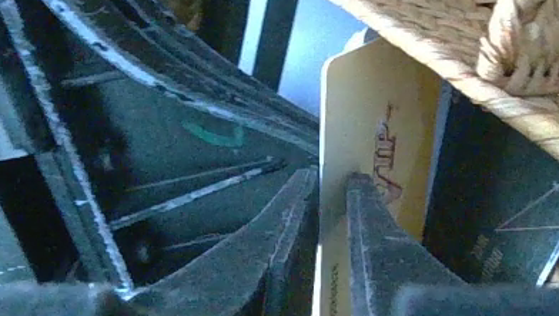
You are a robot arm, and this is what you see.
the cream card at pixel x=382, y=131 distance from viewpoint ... 14.8 centimetres
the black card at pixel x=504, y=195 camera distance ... 16.7 centimetres
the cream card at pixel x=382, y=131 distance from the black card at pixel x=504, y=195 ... 4.5 centimetres
